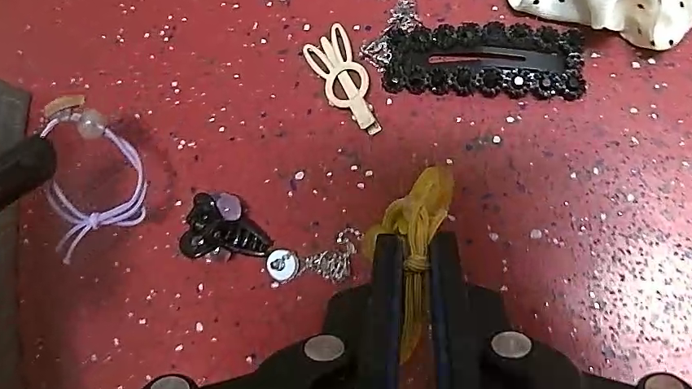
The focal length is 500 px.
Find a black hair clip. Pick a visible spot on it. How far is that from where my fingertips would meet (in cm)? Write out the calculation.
Where the fingertips would meet: at (415, 263), depth ≈ 12.9 cm
Black hair clip: at (494, 59), depth ≈ 19.3 cm
Forward = object depth - fingertip depth = 19.3 - 12.9 = 6.4 cm
Right of the fingertips ≈ 3.1 cm
Down from the fingertips ≈ -6.2 cm
Distance = √(forward² + right² + down²) = √(6.4² + 3.1² + (-6.2)²) = 9.4 cm
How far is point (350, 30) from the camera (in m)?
0.22
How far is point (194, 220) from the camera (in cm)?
18.8
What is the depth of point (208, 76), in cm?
23.6
